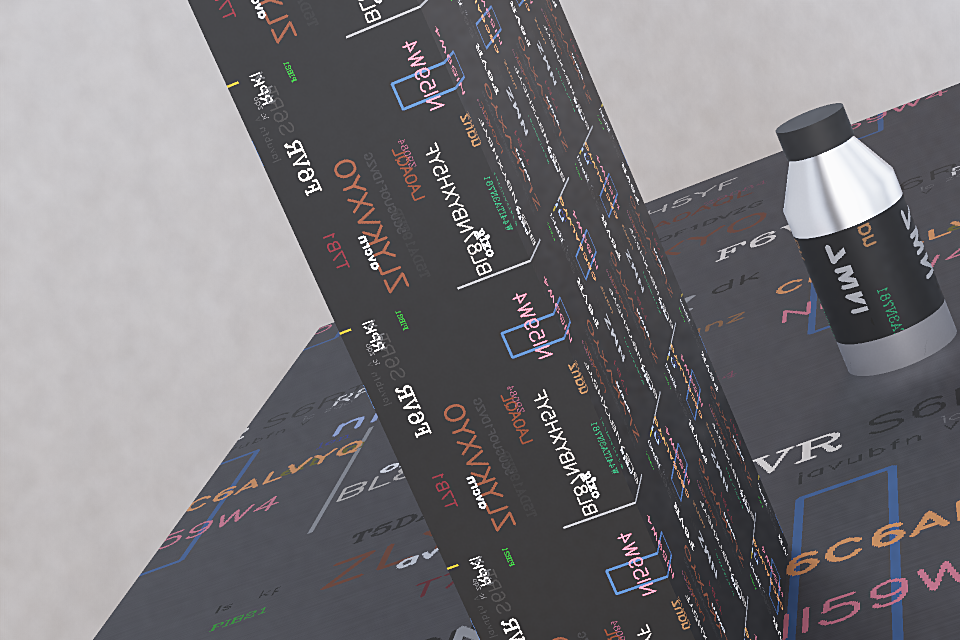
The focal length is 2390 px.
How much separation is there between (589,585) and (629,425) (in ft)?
0.16

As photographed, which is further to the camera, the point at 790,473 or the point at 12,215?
the point at 12,215

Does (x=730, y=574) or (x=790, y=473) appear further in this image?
(x=790, y=473)

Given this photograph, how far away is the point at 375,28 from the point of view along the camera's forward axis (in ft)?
2.02

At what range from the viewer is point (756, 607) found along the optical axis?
755 millimetres

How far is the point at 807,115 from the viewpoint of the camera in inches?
39.34

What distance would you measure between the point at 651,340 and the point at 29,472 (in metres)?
2.88

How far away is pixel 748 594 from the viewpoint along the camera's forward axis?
75.0 centimetres

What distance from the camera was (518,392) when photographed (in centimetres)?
63.9

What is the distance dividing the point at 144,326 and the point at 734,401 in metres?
2.74

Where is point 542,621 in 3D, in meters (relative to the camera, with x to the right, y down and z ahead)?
(0.017, 0.083, 0.658)

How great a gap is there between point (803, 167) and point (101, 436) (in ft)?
9.01

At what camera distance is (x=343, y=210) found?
0.63 metres

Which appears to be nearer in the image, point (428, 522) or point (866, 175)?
point (428, 522)

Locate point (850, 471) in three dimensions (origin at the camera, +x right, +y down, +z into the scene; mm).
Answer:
(140, 57, 903)

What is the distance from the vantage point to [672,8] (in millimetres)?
4682

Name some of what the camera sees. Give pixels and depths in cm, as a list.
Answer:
- bottle (860, 246): 98.1 cm

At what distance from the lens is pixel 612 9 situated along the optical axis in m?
4.56
